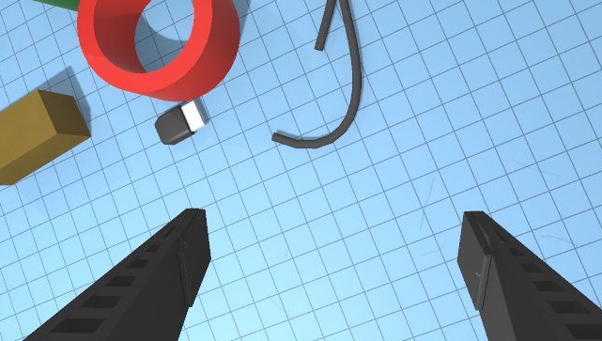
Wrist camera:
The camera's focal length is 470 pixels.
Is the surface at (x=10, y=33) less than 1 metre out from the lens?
yes
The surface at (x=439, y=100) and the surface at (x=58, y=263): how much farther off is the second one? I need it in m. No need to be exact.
The gap is 0.08 metres.
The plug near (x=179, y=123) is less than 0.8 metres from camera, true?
yes
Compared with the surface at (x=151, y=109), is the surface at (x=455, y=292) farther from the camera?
no
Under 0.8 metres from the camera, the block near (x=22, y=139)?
yes
